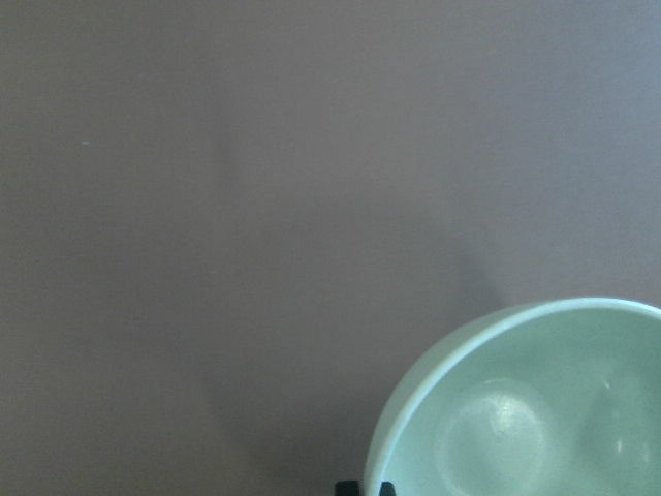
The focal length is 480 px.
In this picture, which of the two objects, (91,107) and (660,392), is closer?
(660,392)

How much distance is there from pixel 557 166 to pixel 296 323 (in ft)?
0.469

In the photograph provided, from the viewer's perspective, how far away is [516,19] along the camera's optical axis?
22.3cm

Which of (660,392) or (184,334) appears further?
(184,334)

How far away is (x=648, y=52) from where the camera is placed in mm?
230

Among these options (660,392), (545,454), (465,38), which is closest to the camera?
(660,392)

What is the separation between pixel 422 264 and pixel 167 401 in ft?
0.429

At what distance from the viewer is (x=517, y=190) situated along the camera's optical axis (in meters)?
0.226

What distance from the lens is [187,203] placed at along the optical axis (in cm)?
21.2

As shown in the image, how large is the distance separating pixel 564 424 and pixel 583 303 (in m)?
0.057

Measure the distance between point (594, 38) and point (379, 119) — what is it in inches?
4.37

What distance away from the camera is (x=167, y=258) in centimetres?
21.2

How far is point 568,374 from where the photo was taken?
187 millimetres

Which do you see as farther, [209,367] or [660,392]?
[209,367]

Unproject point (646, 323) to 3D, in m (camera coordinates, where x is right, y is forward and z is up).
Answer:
(0.111, 0.169, -0.026)

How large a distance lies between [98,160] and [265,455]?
150 millimetres

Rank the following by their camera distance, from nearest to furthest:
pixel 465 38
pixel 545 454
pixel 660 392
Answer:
pixel 660 392 → pixel 545 454 → pixel 465 38

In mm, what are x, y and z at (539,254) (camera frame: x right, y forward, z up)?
(99, 228, -2)

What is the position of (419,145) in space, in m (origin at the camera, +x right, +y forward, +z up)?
(0.041, 0.221, 0.049)

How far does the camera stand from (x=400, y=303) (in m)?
0.223

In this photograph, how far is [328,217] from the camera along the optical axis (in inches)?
8.59

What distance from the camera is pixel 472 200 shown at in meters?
0.224

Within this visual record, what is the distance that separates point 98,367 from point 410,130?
0.175 meters
